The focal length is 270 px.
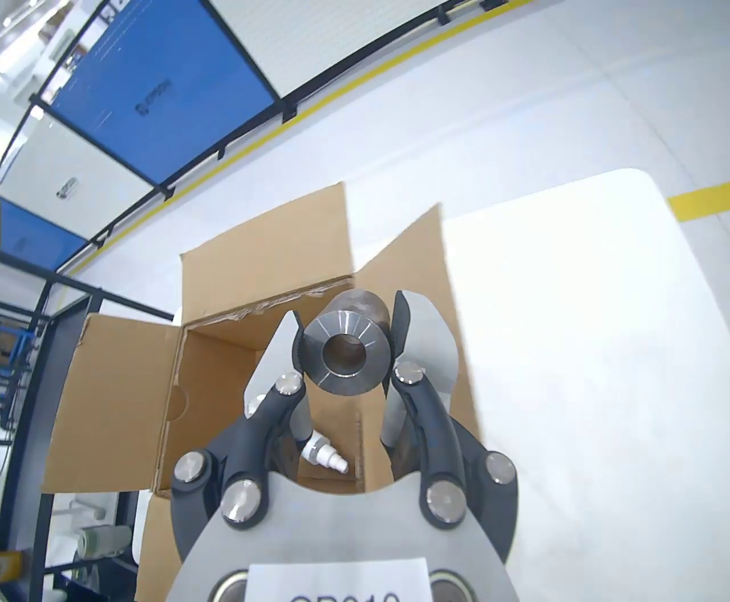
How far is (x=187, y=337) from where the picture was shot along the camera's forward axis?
16.63 inches

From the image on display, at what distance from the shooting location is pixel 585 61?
44.48 inches

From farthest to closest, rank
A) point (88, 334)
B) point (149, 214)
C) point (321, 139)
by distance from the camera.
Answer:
point (149, 214), point (321, 139), point (88, 334)

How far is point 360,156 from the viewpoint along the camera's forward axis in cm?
153.0

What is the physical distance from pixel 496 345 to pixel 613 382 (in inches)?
4.98

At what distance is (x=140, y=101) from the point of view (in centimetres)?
180.0

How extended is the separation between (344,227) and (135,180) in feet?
9.57

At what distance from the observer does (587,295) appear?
32.7 cm

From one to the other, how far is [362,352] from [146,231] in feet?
9.60

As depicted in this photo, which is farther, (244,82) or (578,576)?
(244,82)

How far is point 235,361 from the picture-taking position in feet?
1.62

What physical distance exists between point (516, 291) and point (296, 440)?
1.211ft

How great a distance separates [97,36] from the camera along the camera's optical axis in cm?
145.4

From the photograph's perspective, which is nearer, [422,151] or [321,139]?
[422,151]

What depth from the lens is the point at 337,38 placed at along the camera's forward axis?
65.30 inches

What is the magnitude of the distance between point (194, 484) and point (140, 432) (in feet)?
1.31

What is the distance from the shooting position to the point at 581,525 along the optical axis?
26.2cm

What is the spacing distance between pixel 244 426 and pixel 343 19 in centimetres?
232.3

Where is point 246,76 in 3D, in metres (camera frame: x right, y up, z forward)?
(-0.734, 1.512, 1.780)

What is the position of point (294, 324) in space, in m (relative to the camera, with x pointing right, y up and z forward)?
(-0.024, -0.010, 0.111)

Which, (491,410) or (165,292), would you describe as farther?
(165,292)

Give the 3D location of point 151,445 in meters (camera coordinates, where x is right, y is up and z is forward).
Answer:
(-0.269, -0.192, 0.359)

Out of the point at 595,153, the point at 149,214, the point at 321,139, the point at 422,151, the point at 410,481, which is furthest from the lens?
the point at 149,214
